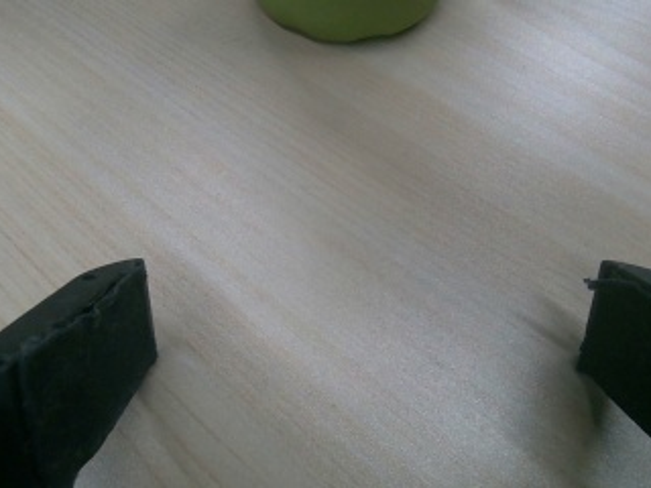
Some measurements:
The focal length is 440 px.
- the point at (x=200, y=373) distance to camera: 0.096 meters
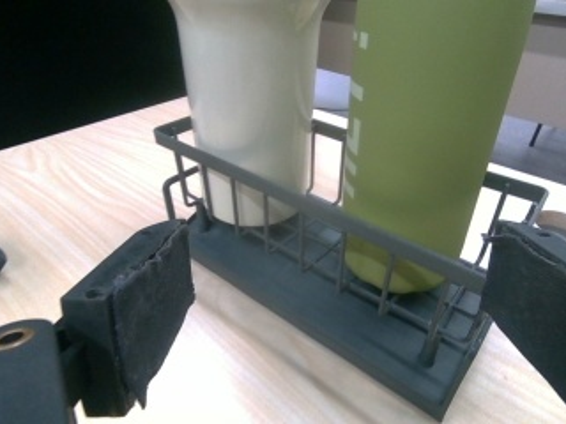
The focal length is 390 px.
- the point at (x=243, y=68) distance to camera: 0.206 meters
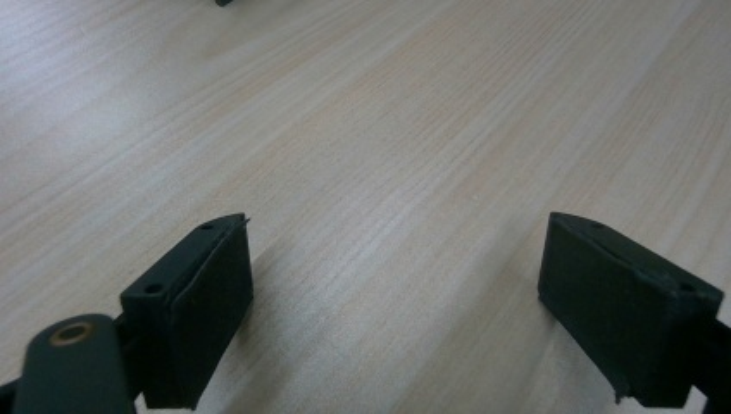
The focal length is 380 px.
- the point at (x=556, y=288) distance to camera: 0.087 meters
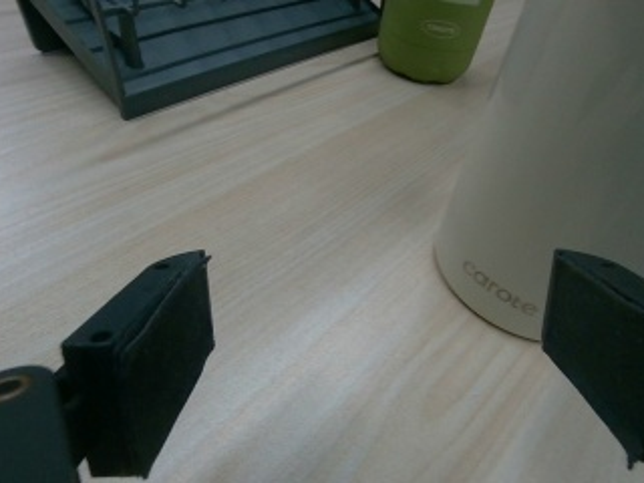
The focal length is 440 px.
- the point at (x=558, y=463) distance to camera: 0.133 meters
